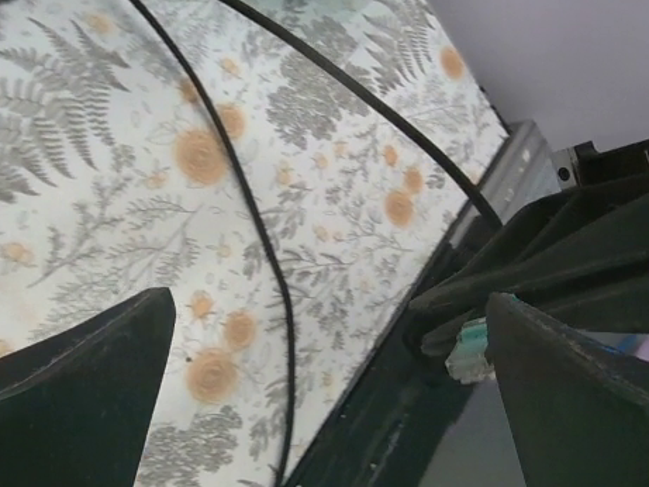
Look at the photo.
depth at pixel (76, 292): 37.3 cm
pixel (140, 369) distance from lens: 12.7 cm
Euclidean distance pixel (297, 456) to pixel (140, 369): 36.3 cm
